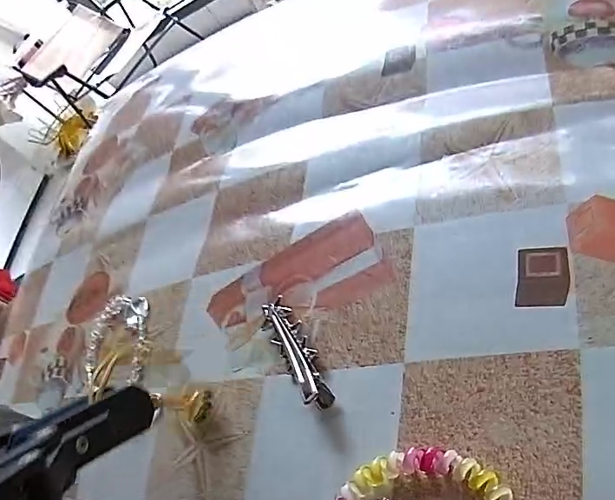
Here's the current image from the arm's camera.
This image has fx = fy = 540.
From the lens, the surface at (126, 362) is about 29.8 cm away.
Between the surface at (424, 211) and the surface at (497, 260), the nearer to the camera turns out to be the surface at (497, 260).
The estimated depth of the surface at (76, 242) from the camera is 42.7 cm.
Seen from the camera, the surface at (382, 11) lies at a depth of 35.1 cm.
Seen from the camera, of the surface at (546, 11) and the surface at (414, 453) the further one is the surface at (546, 11).
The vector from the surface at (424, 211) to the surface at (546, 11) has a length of 15.6 cm.
